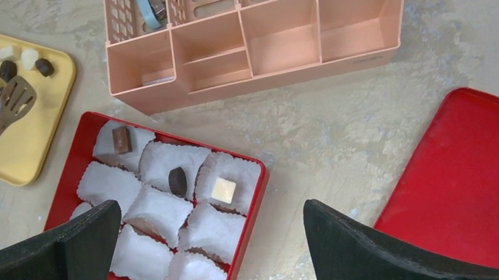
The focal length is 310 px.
The red lid sits 32.3 cm from the gripper's fingertips.
The cream cube seen at (224, 188) sits 23.9 cm from the gripper's fingertips.
The peach desk organizer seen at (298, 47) sits 30.5 cm from the gripper's fingertips.
The red box seen at (67, 201) sits 34.1 cm from the gripper's fingertips.
